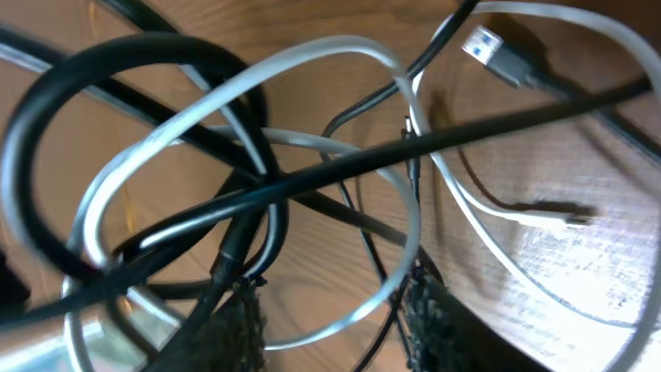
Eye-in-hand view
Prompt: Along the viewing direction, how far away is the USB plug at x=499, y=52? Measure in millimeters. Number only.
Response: 158

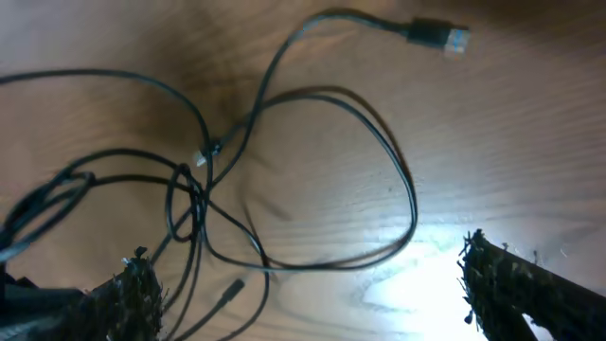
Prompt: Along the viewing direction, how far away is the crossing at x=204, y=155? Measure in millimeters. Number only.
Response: 333

